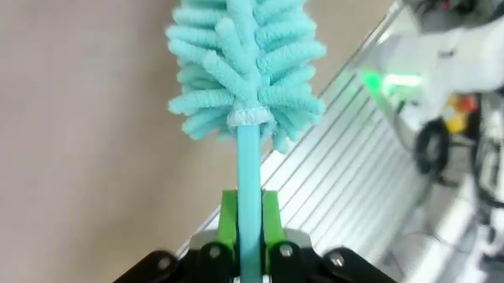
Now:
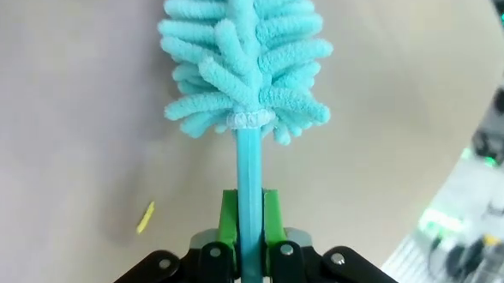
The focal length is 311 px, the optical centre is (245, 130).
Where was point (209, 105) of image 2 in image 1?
moved
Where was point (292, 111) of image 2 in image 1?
moved
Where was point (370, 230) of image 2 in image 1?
[334, 16]
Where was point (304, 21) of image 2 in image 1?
moved
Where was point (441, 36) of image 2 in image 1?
out of view
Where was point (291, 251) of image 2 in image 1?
on the gripper
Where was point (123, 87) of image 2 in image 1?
out of view
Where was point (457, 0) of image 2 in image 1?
out of view
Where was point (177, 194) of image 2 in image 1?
out of view
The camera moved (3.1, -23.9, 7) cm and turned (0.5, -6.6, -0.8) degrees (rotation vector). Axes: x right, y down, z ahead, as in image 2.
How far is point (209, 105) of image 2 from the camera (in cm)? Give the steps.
Same point in image 1: it moved, so can't triangulate
Depth by eye ~ 12.0 cm
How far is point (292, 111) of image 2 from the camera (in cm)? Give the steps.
Same point in image 1: it moved, so can't triangulate
Depth by eye ~ 12.7 cm
